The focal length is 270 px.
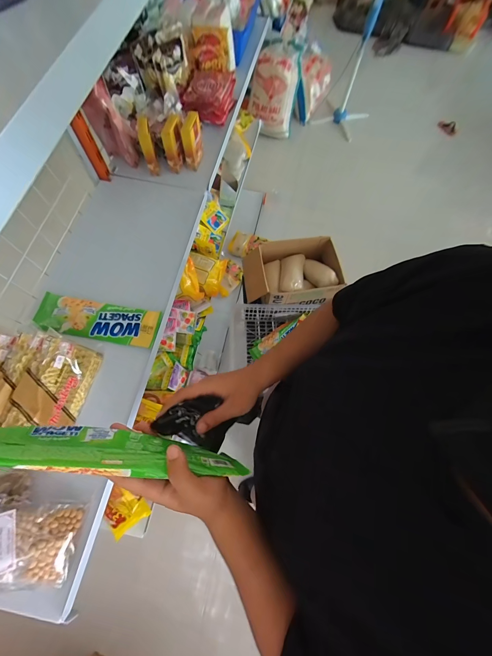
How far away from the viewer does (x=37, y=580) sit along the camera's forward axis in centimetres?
39.6

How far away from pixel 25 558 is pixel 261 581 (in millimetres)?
350

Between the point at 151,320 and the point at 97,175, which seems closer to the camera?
the point at 151,320

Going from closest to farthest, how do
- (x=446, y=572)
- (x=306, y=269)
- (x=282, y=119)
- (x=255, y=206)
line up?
(x=446, y=572), (x=306, y=269), (x=255, y=206), (x=282, y=119)

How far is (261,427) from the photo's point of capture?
1.552 feet

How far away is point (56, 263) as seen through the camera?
688 millimetres

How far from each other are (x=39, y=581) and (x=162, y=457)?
350 mm

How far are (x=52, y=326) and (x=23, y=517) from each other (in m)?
0.330

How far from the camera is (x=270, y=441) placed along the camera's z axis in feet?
1.533

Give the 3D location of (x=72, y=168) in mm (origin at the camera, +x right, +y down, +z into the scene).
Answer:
(-426, -391, 661)

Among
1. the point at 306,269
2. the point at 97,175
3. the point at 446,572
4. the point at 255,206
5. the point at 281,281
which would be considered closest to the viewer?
the point at 446,572

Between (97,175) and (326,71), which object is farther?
(326,71)

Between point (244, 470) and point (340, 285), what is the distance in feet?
2.486

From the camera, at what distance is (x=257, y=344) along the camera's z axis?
1.035 meters

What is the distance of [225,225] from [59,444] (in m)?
0.965

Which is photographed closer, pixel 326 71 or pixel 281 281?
pixel 281 281

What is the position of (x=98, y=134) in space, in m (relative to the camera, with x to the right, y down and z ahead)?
(-0.375, -0.493, 0.687)

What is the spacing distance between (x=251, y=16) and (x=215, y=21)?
1.052 ft

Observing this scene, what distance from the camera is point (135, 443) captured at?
11.93 inches

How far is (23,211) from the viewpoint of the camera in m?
0.537

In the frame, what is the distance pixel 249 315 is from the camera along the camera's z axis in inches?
40.98

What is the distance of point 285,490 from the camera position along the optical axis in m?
0.430

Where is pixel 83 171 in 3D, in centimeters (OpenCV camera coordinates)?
(-41.0, -39.5, 68.1)
